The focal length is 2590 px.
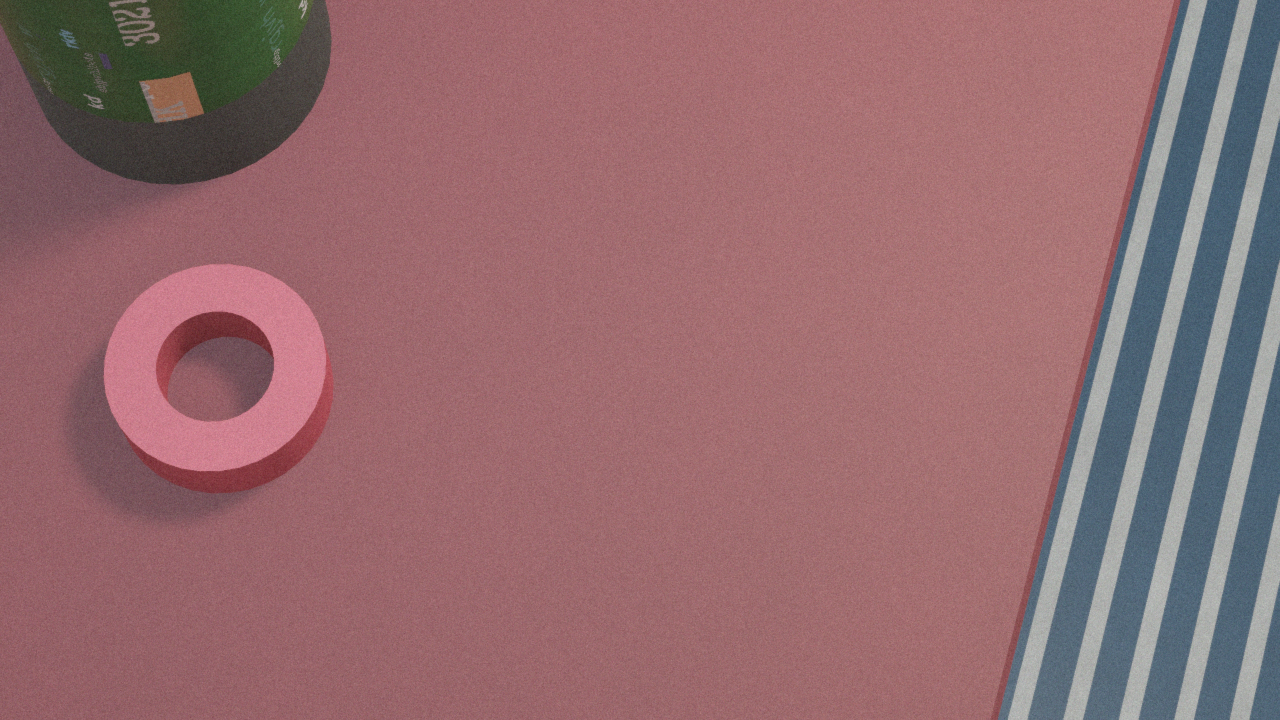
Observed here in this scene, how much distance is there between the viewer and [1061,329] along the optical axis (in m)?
0.725

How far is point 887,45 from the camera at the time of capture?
0.757 metres

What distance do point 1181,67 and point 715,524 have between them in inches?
47.10

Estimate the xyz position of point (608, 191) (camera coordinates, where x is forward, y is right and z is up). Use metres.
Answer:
(0.739, -0.009, 0.048)

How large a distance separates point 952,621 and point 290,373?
0.624 ft

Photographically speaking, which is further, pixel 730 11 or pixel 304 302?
pixel 730 11

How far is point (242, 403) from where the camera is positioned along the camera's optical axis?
716mm

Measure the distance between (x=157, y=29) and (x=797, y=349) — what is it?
0.196 m

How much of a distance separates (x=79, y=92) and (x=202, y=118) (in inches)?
1.34

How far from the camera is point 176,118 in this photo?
0.702 metres

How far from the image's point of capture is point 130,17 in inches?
25.51

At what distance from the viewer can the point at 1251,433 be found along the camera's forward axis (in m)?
1.720

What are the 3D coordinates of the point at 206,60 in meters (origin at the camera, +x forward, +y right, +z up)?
(0.679, -0.114, 0.079)

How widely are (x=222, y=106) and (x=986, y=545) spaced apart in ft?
0.786

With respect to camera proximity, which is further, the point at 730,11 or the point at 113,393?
the point at 730,11

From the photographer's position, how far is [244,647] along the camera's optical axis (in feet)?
2.268

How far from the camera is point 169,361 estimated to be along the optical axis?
0.713 metres

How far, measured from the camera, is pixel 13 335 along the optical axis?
0.723 m

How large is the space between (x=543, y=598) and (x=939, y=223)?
0.157 m

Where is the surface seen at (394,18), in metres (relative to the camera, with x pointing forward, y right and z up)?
(0.759, -0.072, 0.100)

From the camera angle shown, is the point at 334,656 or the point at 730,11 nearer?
the point at 334,656
